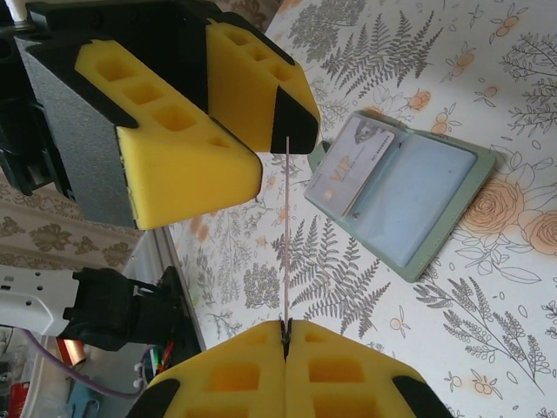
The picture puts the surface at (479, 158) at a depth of 9.1 inches.
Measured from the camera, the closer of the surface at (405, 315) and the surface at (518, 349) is the surface at (518, 349).
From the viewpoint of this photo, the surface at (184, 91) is 6.1 inches away.
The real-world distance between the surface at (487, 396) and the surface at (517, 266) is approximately 3.0 inches.
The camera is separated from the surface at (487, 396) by 7.5 inches.
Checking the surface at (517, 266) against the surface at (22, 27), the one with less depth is the surface at (22, 27).
